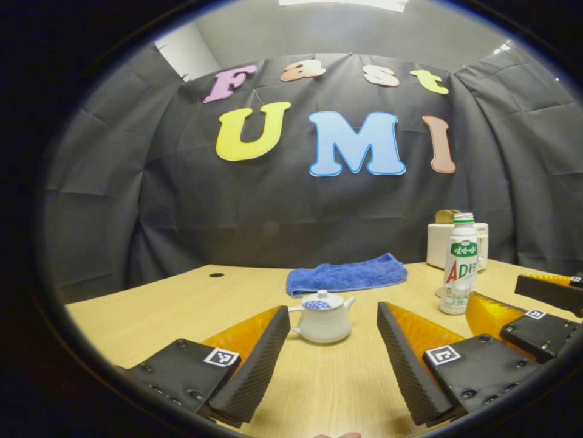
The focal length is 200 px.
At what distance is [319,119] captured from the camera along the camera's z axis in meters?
0.688

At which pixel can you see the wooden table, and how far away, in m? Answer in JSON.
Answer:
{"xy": [183, 305], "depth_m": 0.381}

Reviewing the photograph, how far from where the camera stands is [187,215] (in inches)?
30.68

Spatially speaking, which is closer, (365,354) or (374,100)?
(365,354)

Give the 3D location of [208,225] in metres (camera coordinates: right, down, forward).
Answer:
(-0.351, 0.031, 0.773)

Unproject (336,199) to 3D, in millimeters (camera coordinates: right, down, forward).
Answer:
(157, -79, 676)

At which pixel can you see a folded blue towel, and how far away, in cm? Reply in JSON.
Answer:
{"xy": [348, 274], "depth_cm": 51.6}

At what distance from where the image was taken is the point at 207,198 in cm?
76.1

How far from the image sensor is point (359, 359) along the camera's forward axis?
0.601ft

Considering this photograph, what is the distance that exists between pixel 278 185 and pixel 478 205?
864 mm

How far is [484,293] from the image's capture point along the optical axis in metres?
0.239

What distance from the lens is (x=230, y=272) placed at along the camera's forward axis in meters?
0.719

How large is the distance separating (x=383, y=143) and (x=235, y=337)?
2.548 feet

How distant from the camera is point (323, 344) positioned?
23.4cm

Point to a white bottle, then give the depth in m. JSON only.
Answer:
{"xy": [460, 264], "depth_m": 0.220}

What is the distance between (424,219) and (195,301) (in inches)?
31.90

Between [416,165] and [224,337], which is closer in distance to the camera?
[224,337]

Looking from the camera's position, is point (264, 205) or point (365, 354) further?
point (264, 205)

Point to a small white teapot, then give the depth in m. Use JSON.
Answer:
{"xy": [323, 322], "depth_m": 0.235}

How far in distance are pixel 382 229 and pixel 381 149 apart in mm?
343

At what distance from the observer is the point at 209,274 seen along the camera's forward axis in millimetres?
685
